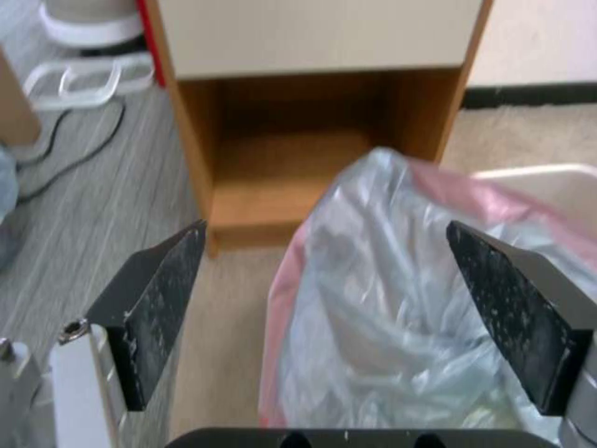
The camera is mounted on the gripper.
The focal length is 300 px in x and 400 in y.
How far apart, point to point, are the point at 503,259 and the point at 244,305 (cm)? Round it.
Answer: 47 cm
Would you say the point at 146,144 sits under 40 cm away from the camera?
Answer: no
Quick check: how far is the point at 568,360 from the point at 146,144 (cm)? Round it.
Answer: 82 cm
Which one is closer to the lens, the point at 512,35 or the point at 568,360, in this image?
Answer: the point at 568,360
Which is closer to where the photo was taken from, the point at 503,259 or the point at 270,108?
Answer: the point at 503,259
What's the z-distance of the point at 230,128 from the camera (cm)? Round it.
Answer: 67 cm
How far does the point at 512,35 sit from the point at 230,128 (cm)? Round it.
Answer: 71 cm
